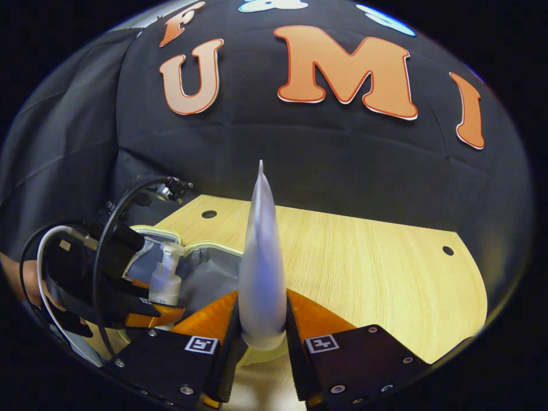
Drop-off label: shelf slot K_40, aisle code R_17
Input: Between the surface at x=208, y=194 and the point @ x=262, y=268, what's the distance in cm? Round it. Say it as you would aloud.
Output: sixty-two centimetres
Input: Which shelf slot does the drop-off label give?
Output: The label gives shelf slot K_40.
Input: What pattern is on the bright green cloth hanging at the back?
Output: The cloth hanging at the back is black, not bright green.
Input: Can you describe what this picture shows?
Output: A fisheye view shows a gripper holding a pale, pointed object in front of a wooden table, with a pump bottle to the left and large letters on the dark backdrop.
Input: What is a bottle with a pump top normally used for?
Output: It is used to dispense a liquid such as soap or lotion by pressing the top.
Input: Measure the straight-line distance from the point @ x=212, y=274 to the table @ x=377, y=274. (in cm) Round it. Say it as you would aloud.
Output: thirty-seven centimetres
Input: what is distance of the point @ x=262, y=268 to the camera
(in cm) Round it. Say it as you would aloud.
Output: ten centimetres
